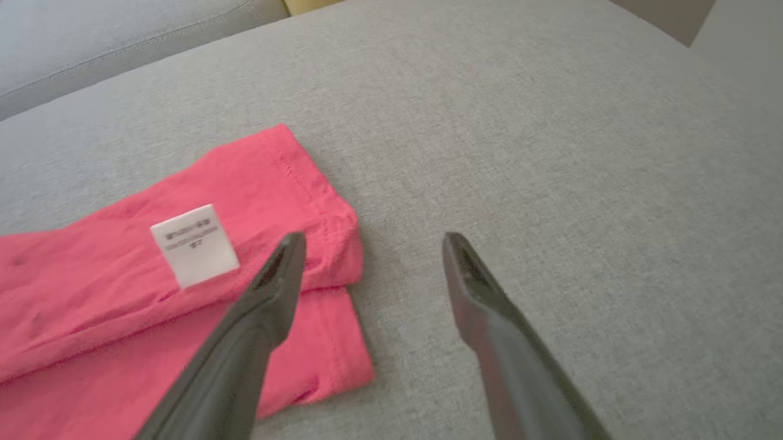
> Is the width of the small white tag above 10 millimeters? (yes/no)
Yes
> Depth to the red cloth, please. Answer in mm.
154
